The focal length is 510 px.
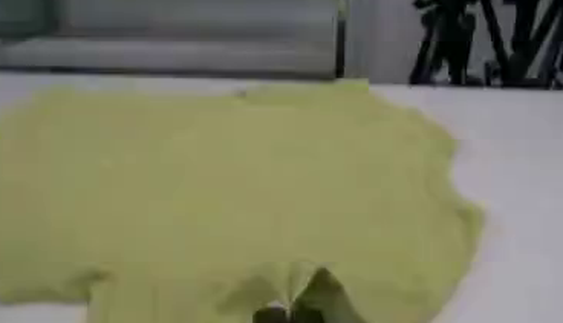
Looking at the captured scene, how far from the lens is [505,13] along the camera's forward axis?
1.160 m

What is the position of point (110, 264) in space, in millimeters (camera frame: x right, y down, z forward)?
(-108, 65, 315)

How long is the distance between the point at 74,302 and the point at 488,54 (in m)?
1.159

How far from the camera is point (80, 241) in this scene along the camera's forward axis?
34.1 centimetres

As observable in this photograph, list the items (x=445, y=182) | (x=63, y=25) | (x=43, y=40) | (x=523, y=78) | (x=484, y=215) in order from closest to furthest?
(x=484, y=215), (x=445, y=182), (x=523, y=78), (x=43, y=40), (x=63, y=25)

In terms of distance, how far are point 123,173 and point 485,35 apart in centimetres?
103.6

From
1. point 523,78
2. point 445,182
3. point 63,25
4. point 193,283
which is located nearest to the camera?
point 193,283

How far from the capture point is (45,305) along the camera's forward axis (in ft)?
0.930

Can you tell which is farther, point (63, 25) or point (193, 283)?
point (63, 25)

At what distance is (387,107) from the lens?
595mm

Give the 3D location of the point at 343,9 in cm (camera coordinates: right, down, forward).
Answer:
(11.6, -28.1, 98.3)

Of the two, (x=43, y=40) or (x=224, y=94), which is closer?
(x=224, y=94)

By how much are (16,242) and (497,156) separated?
1.321ft

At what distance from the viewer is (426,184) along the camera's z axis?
40.7cm

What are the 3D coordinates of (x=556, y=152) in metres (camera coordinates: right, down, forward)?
(0.252, -0.008, 0.468)

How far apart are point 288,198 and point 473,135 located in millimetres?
230

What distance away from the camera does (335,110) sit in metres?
0.586

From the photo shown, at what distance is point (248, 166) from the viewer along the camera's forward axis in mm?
452

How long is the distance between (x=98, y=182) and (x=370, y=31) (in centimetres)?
124.2

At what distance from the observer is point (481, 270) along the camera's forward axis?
305mm

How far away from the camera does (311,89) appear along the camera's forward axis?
0.668m

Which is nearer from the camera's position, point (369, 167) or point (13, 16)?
point (369, 167)

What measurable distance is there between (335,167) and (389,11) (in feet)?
3.927
